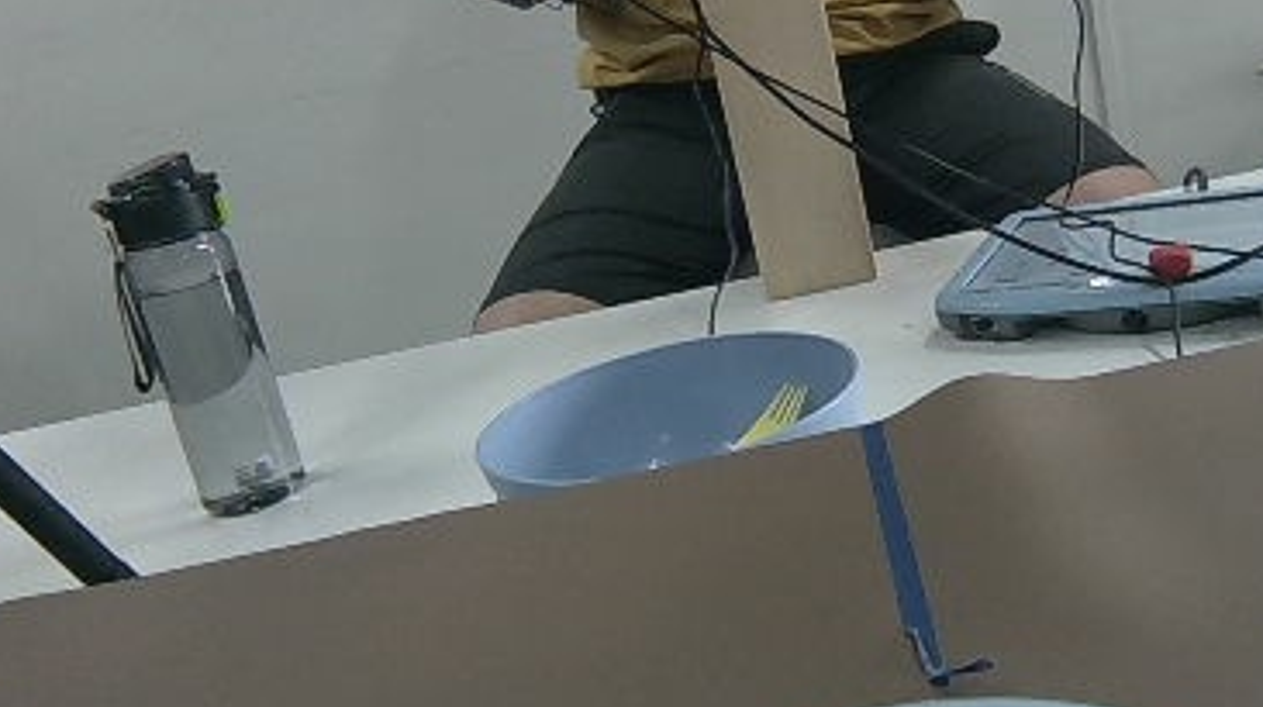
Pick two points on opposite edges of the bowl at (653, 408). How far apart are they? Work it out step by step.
True size ≈ 19.6 cm
Opposite edges: (478, 448), (859, 362)
Size in the image = sqrt((859 - 478)^2 + (448 - 362)^2) = 391 px
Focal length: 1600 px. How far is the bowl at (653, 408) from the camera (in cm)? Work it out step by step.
Depth = focal length * true size / size in the image = 1600 * 19.6 / 391 = 80.2 cm
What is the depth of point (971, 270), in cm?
115.8
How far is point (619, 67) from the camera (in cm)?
170.4
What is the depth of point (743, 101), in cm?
124.7
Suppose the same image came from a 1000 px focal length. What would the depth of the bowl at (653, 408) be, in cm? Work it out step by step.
Depth = focal length * true size / size in the image = 1000 * 19.6 / 391 = 50.1 cm
